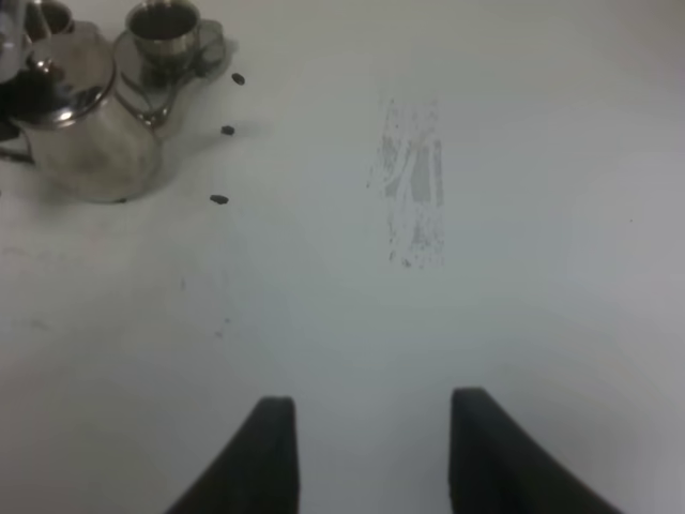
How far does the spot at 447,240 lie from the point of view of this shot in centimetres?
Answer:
44.1
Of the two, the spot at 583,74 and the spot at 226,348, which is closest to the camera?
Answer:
spot at 226,348
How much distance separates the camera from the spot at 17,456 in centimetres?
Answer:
35.1
